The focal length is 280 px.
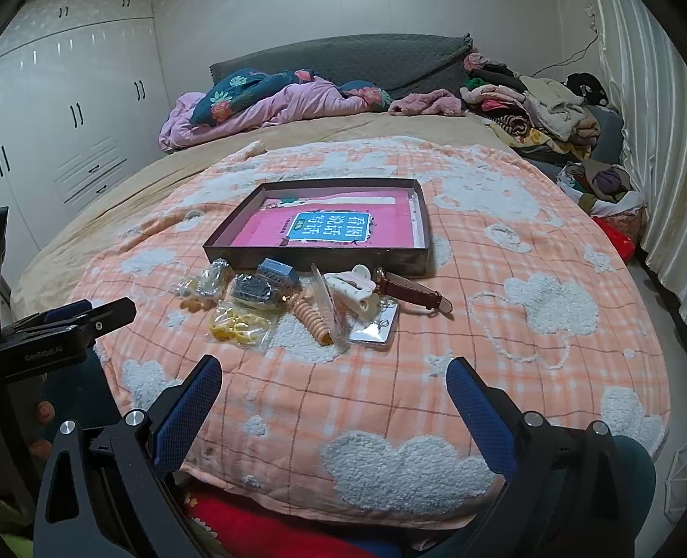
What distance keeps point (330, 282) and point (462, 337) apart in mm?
153

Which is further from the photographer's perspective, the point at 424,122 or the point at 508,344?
the point at 424,122

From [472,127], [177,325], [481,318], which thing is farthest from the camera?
[472,127]

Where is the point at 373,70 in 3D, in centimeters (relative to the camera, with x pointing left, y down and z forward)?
(-24.1, -155.2, 164.3)

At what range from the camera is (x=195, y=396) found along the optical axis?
8.5cm

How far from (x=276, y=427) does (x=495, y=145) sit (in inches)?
41.65

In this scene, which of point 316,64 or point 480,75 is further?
point 316,64

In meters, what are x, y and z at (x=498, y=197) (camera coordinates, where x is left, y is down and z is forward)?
(-0.313, -0.165, 0.484)

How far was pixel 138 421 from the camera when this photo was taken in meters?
0.059

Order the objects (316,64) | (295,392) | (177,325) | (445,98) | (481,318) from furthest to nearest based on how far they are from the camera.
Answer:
(316,64)
(445,98)
(177,325)
(481,318)
(295,392)

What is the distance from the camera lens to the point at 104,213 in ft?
2.526

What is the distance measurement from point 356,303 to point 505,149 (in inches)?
35.57

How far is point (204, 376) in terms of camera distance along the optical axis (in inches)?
3.68

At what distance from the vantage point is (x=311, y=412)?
222 mm

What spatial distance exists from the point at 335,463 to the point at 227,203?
503 mm

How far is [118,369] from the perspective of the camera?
26.9 cm

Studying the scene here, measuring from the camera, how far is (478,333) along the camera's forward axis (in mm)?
256

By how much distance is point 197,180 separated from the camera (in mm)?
737

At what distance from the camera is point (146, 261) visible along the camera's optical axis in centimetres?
41.3

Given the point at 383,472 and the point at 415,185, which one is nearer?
the point at 383,472

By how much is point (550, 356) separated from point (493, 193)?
38.5 centimetres

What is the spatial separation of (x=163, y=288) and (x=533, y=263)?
541mm

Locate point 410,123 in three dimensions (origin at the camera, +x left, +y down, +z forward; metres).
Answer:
(-0.316, -0.727, 1.128)
